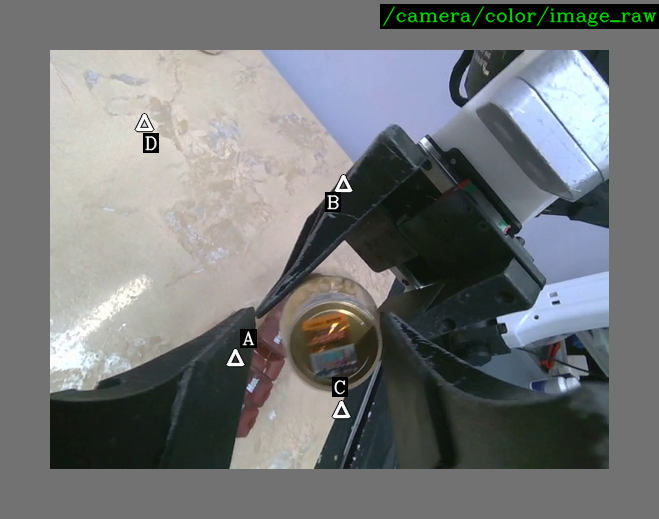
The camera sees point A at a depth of 114mm.
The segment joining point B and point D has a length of 332mm.
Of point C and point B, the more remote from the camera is point C.
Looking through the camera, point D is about 381mm away.
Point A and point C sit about 328mm from each other.
